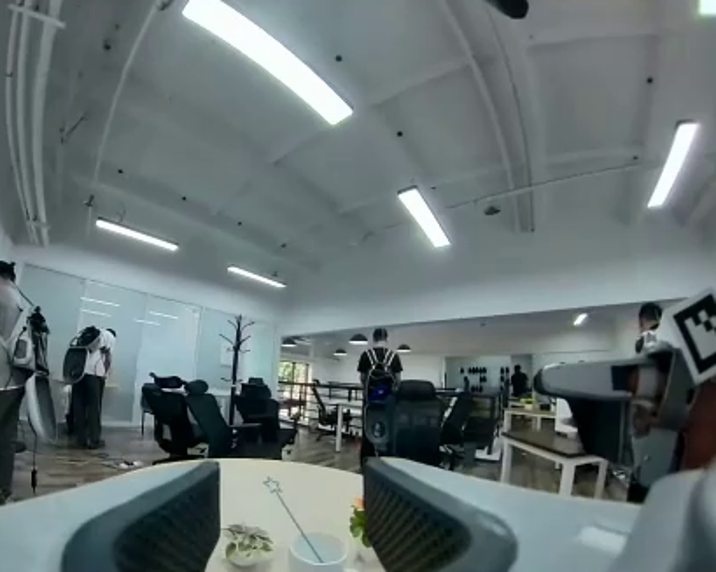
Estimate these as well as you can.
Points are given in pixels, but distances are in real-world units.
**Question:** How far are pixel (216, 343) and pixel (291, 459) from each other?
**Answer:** 2.9 meters

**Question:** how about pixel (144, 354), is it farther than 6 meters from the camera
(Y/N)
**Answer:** N

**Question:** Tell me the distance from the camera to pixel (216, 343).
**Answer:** 4.7 meters

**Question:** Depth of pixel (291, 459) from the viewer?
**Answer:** 2.9 meters

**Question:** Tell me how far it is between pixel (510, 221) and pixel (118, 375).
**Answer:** 6.8 meters

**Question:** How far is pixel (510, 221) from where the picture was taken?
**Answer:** 4.2 meters

